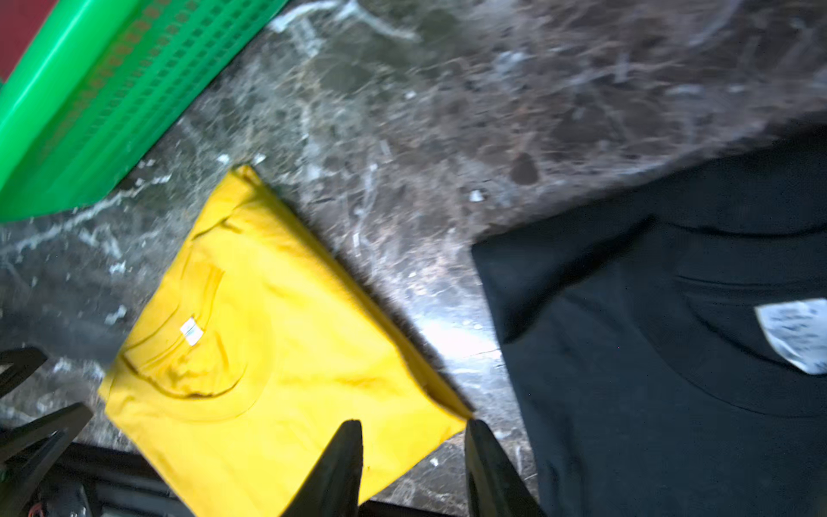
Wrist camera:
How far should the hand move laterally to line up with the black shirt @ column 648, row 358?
Right 0.128 m
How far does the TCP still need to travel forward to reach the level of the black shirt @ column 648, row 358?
0.057 m
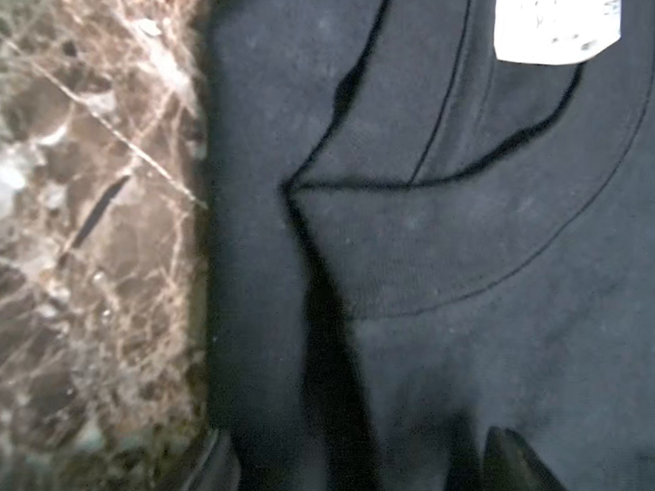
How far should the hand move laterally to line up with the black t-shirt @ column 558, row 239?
Right 0.050 m
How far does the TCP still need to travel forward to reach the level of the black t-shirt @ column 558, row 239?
0.032 m
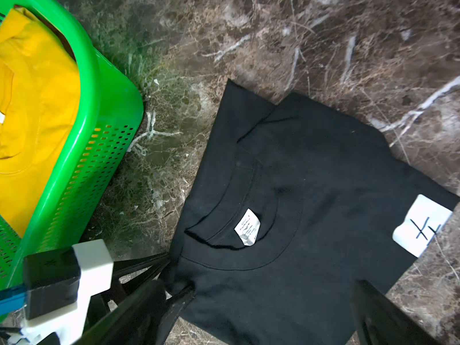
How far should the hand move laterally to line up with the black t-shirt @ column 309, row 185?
Right 0.056 m
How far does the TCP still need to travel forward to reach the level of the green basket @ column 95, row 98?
0.106 m
